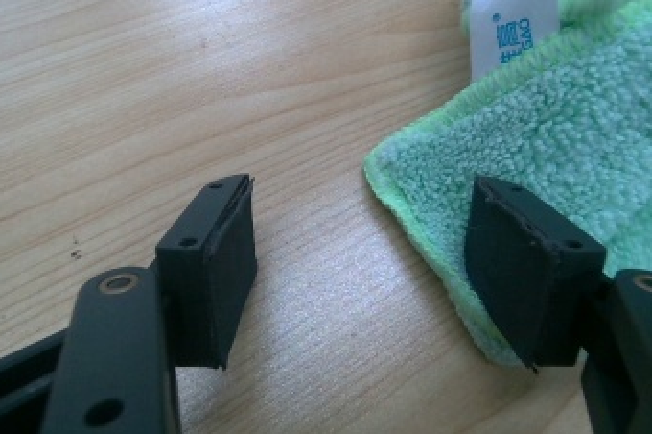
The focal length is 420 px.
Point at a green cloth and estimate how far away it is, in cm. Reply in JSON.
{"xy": [603, 123], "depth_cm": 9.3}
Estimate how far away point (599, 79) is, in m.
0.09
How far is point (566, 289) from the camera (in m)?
0.07
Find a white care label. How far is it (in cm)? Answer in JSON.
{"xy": [514, 8], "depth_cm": 10.3}
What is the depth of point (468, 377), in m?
0.10
